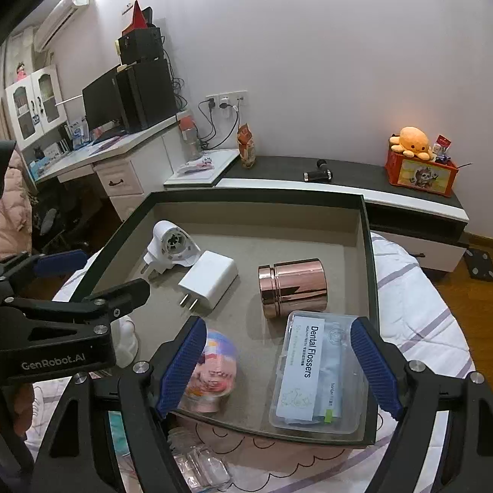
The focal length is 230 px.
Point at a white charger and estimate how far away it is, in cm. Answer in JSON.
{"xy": [209, 279], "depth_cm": 21.3}
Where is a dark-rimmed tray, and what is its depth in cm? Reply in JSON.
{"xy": [371, 266], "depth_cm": 17.5}
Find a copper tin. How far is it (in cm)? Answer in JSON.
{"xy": [295, 288], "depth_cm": 17.8}
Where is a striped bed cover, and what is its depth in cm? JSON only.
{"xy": [414, 300], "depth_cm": 20.4}
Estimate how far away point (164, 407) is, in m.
0.062
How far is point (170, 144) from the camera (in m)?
1.035
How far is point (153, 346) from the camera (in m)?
0.190
